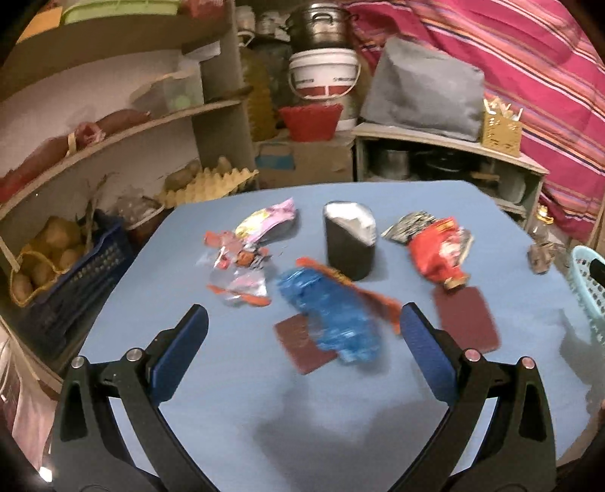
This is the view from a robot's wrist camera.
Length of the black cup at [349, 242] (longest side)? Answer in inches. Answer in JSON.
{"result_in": 3.6}
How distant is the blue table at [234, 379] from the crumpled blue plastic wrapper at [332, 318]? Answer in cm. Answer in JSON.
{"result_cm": 11.1}
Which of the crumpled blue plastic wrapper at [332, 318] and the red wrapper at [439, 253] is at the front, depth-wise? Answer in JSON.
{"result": "crumpled blue plastic wrapper"}
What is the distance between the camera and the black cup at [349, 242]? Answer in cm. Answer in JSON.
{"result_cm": 23.1}
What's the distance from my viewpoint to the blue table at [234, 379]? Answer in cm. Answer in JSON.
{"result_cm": 17.7}
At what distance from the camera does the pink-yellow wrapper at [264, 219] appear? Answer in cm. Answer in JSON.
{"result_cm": 33.0}
